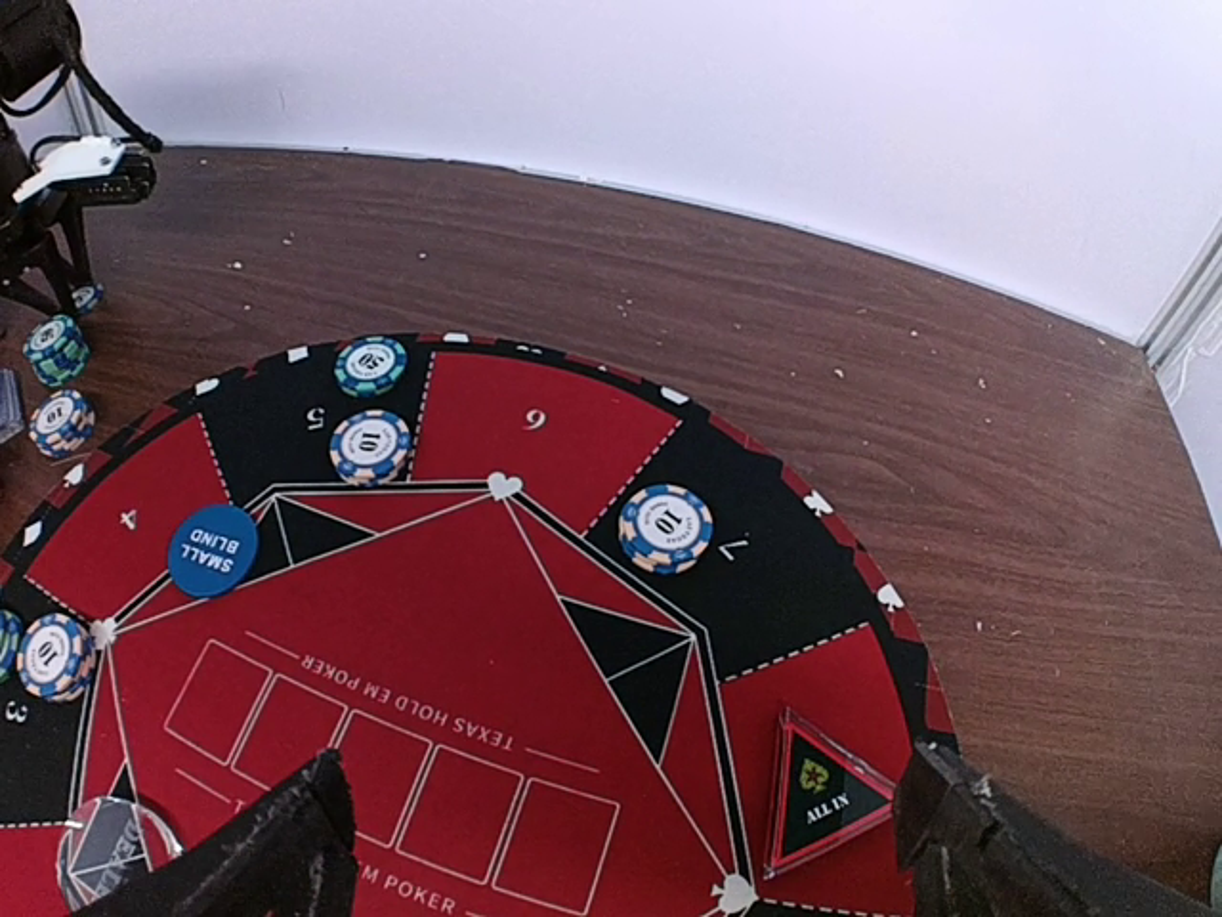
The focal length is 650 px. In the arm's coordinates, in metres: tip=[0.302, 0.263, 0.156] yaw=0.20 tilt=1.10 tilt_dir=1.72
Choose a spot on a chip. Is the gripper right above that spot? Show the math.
Chip: pixel (371, 363)
Going straight down, the gripper lands at: (594, 857)
Gap right in the image ≈ -0.125 m
Gap up in the image ≈ 0.233 m
Image right, in the arm's axes = (cos(yaw), sin(yaw)) = (cos(0.20), sin(0.20)) = (0.980, 0.199)
Image up, in the arm's axes = (-sin(yaw), cos(yaw)) = (-0.199, 0.980)
Move = gap right × image right + gap up × image up = -0.125 × (0.980, 0.199) + 0.233 × (-0.199, 0.980) = (-0.169, 0.203) m
Goal = tip + move = (0.302, 0.263) + (-0.169, 0.203) = (0.133, 0.466) m
Distance to move = √((-0.169)² + 0.203²) = 0.264 m
Lined up (within 0.02 m)? 0.264 ≥ 0.02, so no
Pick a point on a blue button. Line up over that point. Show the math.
Blue button: pixel (214, 549)
Going straight down, the gripper lands at: (594, 857)
Gap right in the image ≈ -0.177 m
Gap up in the image ≈ 0.113 m
Image right, in the arm's axes = (cos(yaw), sin(yaw)) = (cos(0.20), sin(0.20)) = (0.980, 0.199)
Image up, in the arm's axes = (-sin(yaw), cos(yaw)) = (-0.199, 0.980)
Move = gap right × image right + gap up × image up = -0.177 × (0.980, 0.199) + 0.113 × (-0.199, 0.980) = (-0.196, 0.076) m
Goal = tip + move = (0.302, 0.263) + (-0.196, 0.076) = (0.106, 0.339) m
Distance to move = √((-0.196)² + 0.076²) = 0.210 m
Lined up before moving (within 0.02 m)? 0.210 ≥ 0.02, so no
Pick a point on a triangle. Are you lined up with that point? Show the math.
Triangle: pixel (621, 644)
Going straight down, the gripper lands at: (594, 857)
Gap right in the image ≈ 0.011 m
Gap up in the image ≈ 0.088 m
Image right, in the arm's axes = (cos(yaw), sin(yaw)) = (cos(0.20), sin(0.20)) = (0.980, 0.199)
Image up, in the arm's axes = (-sin(yaw), cos(yaw)) = (-0.199, 0.980)
Move = gap right × image right + gap up × image up = 0.011 × (0.980, 0.199) + 0.088 × (-0.199, 0.980) = (-0.007, 0.088) m
Goal = tip + move = (0.302, 0.263) + (-0.007, 0.088) = (0.295, 0.351) m
Distance to move = √((-0.007)² + 0.088²) = 0.088 m
Lined up (within 0.02 m)? 0.088 ≥ 0.02, so no
